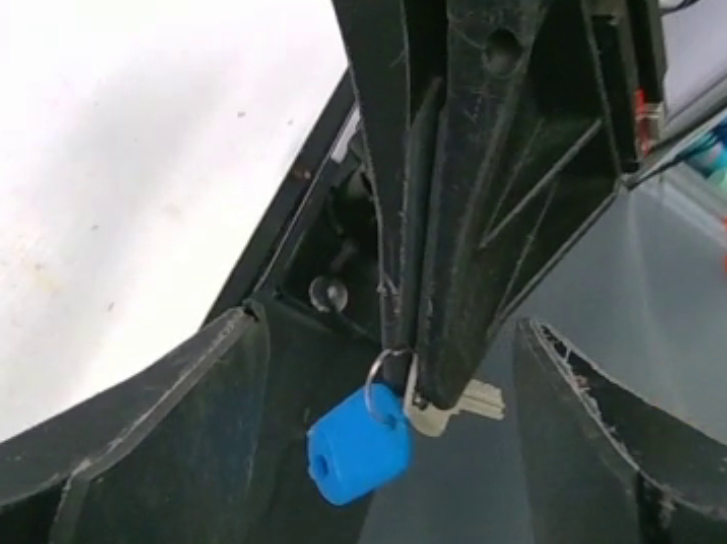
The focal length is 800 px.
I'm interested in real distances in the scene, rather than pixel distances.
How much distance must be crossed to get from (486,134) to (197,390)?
0.286 feet

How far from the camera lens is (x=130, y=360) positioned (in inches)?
20.38

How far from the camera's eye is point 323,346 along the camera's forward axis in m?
0.59

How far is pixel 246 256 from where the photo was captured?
23.23 inches

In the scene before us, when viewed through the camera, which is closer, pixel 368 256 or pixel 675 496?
pixel 675 496

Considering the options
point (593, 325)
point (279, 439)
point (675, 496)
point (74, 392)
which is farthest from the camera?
point (593, 325)

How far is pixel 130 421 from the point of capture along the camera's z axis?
0.10 metres

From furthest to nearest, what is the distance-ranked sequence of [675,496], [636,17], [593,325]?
[593,325]
[636,17]
[675,496]

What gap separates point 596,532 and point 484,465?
542 millimetres

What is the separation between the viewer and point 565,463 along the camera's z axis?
97 millimetres

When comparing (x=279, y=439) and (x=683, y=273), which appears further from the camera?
(x=683, y=273)

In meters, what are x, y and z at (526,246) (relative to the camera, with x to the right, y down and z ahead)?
(0.041, -0.006, 0.199)

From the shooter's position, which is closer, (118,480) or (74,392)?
(118,480)

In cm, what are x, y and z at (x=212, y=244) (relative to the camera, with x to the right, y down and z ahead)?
(-10.8, -2.0, 58.1)

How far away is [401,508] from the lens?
22.01 inches

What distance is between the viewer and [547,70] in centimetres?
18.6

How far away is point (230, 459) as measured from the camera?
0.419 ft

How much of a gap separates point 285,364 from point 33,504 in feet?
1.64

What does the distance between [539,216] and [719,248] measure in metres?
0.77

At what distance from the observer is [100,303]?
524 millimetres

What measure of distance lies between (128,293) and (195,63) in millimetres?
214

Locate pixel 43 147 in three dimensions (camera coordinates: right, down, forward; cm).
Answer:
(-21.7, -8.5, 55.3)

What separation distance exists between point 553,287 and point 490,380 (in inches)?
5.13
